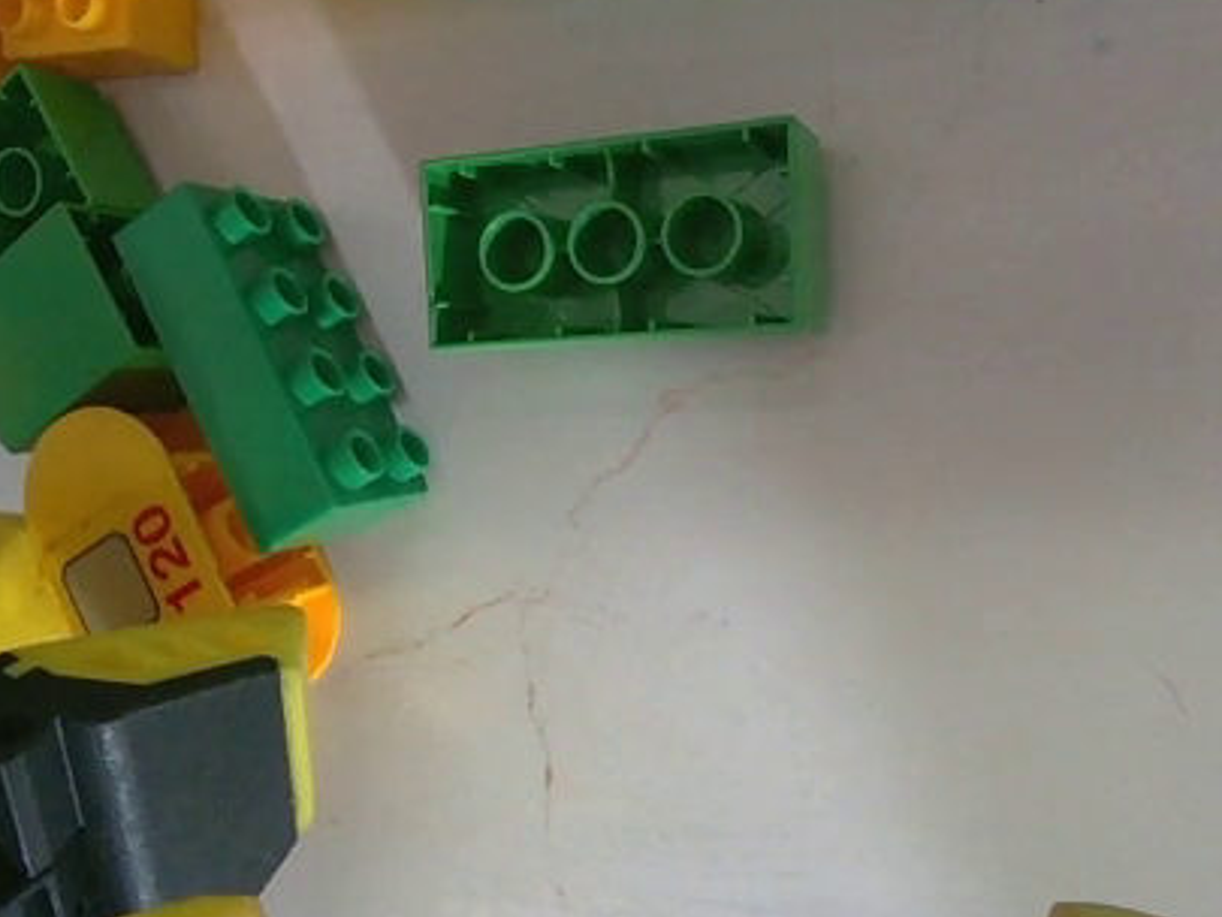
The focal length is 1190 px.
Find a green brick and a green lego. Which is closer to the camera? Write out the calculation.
Green brick: at (52, 336), depth ~ 21.6 cm
Green lego: at (662, 230), depth ~ 18.4 cm
Compare the depths: 18.4 < 21.6
Answer: green lego
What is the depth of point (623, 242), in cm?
19.2
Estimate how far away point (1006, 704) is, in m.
0.20
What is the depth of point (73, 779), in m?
0.16
